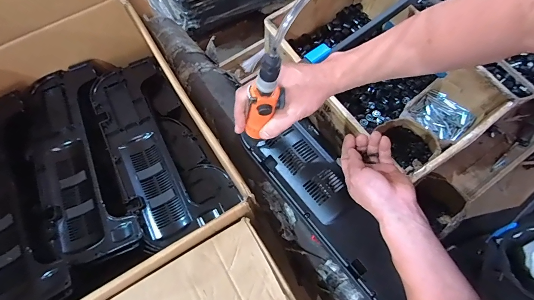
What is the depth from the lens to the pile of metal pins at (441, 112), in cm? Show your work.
Edges: (420, 98), (464, 133)
Real size across the view ~ 15.0 cm
Size in pixels = sqrt((464 - 420)**2 + (133 - 98)**2) = 56 px
Focal length ~ 310 px
Depth = focal length * real size / size in pixels = 310 * 15.0 / 56 = 83.0 cm
